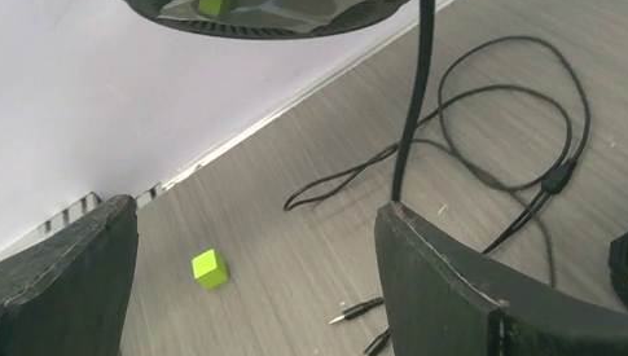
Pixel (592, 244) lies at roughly 43.4 cm from the camera.
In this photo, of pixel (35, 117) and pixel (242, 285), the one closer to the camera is pixel (242, 285).
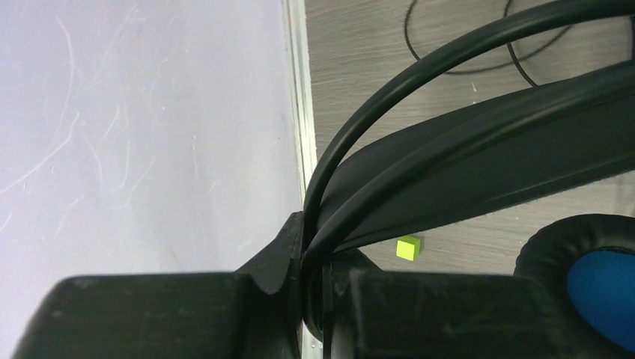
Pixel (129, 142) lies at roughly 39.0 cm from the camera.
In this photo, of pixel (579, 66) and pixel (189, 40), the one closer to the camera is pixel (579, 66).
